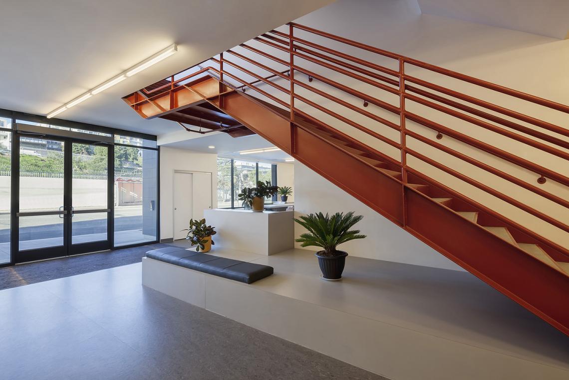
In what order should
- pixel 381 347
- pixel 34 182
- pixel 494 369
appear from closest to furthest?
pixel 494 369 < pixel 381 347 < pixel 34 182

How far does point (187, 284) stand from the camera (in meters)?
3.99

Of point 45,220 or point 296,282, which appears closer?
point 296,282

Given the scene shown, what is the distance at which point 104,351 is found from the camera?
2.80 m

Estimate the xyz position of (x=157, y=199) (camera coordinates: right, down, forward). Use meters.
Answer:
(-3.74, 0.28, 8.25)

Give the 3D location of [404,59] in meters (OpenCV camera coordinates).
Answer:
(1.03, -1.12, 2.42)

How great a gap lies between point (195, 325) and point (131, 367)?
0.84 metres

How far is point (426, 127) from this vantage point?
3865 millimetres

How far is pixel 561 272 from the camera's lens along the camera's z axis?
71.2 inches

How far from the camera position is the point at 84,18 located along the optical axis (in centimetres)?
287

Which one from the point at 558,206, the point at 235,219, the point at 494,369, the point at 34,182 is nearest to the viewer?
the point at 494,369

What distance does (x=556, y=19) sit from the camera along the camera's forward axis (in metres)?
2.88

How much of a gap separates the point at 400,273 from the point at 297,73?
3859 millimetres

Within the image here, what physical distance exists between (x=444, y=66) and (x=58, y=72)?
5.45 metres

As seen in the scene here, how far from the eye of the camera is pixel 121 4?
264cm

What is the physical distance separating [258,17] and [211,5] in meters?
0.49

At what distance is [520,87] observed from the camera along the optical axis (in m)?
3.30

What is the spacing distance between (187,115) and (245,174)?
7043 mm

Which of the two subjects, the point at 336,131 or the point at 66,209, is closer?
the point at 336,131

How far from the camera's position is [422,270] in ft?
13.0

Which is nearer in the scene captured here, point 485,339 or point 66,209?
point 485,339

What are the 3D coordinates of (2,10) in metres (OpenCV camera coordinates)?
(-2.72, -1.73, 2.70)

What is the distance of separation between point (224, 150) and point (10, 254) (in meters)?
5.68
